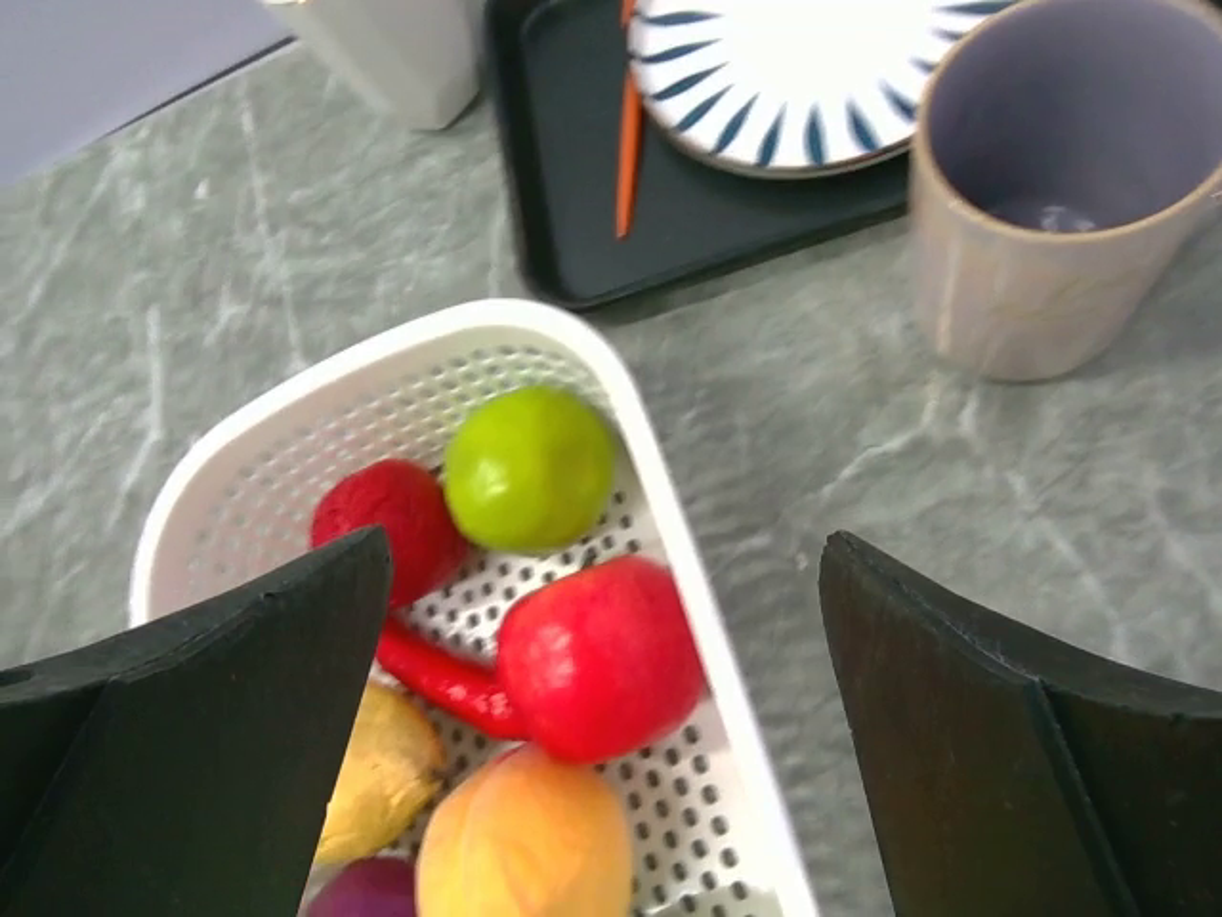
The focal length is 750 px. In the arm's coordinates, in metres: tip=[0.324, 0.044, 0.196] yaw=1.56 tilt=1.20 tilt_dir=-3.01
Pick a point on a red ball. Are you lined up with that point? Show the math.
Red ball: pixel (596, 656)
Going straight down, the gripper lands at: (722, 601)
Gap right in the image: about -0.046 m
Gap up in the image: about -0.016 m
Image right, in the arm's axes = (cos(yaw), sin(yaw)) = (cos(1.56), sin(1.56)) = (0.011, 1.000)
Image up, in the arm's axes = (-sin(yaw), cos(yaw)) = (-1.000, 0.011)
Move = gap right * image right + gap up * image up = -0.046 * (0.011, 1.000) + (-0.016) * (-1.000, 0.011) = (0.015, -0.046) m
Goal = tip + move = (0.324, 0.044) + (0.015, -0.046) = (0.339, -0.002) m
Length of the move = sqrt(0.015^2 + (-0.046)^2) = 0.048 m
Lined up (within 0.02 m)? 0.048 >= 0.02, so no
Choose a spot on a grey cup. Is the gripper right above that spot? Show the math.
Grey cup: pixel (1060, 182)
Going straight down, the gripper lands at: (722, 601)
Gap right in the image: about 0.126 m
Gap up in the image: about 0.158 m
Image right, in the arm's axes = (cos(yaw), sin(yaw)) = (cos(1.56), sin(1.56)) = (0.011, 1.000)
Image up, in the arm's axes = (-sin(yaw), cos(yaw)) = (-1.000, 0.011)
Move = gap right * image right + gap up * image up = 0.126 * (0.011, 1.000) + 0.158 * (-1.000, 0.011) = (-0.157, 0.128) m
Goal = tip + move = (0.324, 0.044) + (-0.157, 0.128) = (0.167, 0.172) m
Length of the move = sqrt((-0.157)^2 + 0.128^2) = 0.203 m
Lined up (within 0.02 m)? 0.203 >= 0.02, so no
